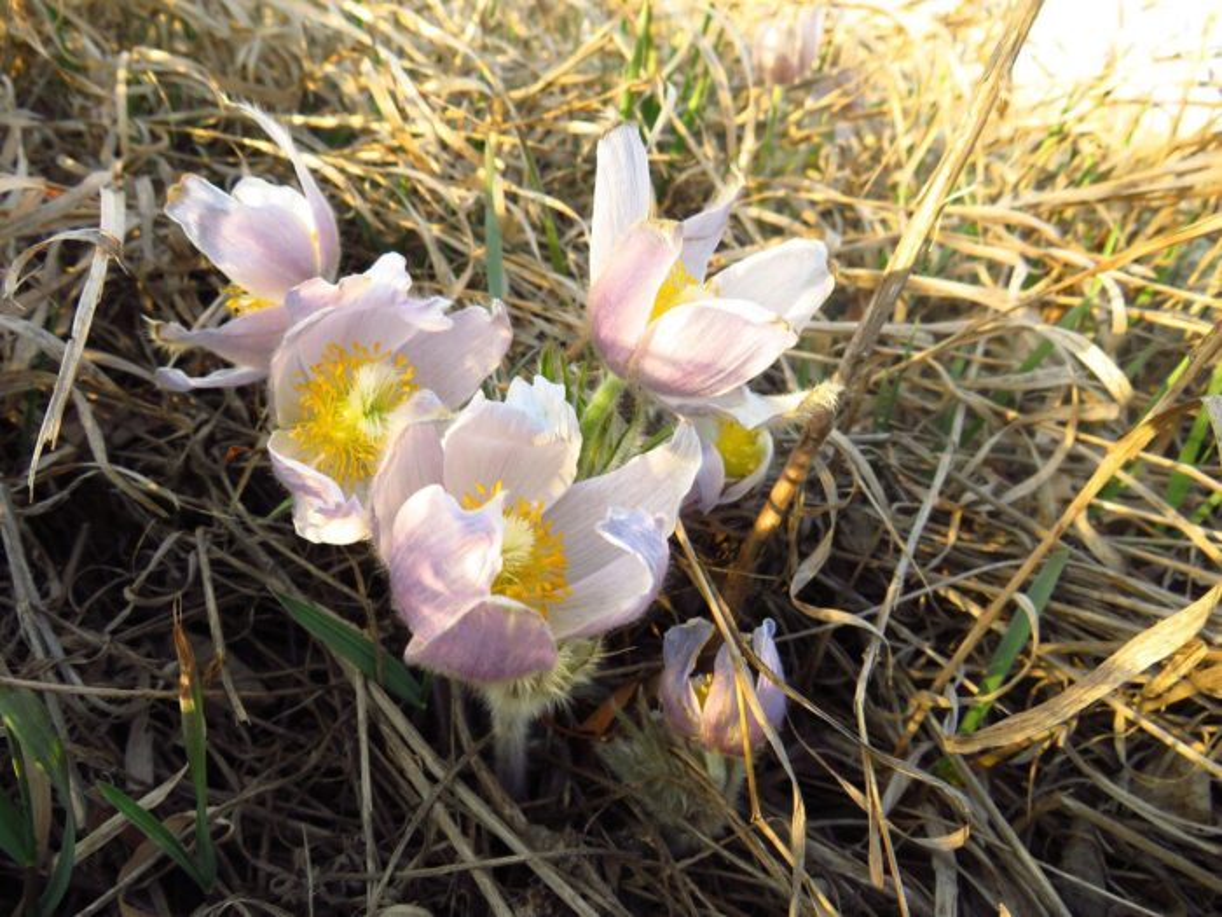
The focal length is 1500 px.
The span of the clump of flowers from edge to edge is 13.0 centimeters.
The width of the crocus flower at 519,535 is 5.2 centimeters.
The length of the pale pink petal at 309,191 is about 3.4 centimeters.
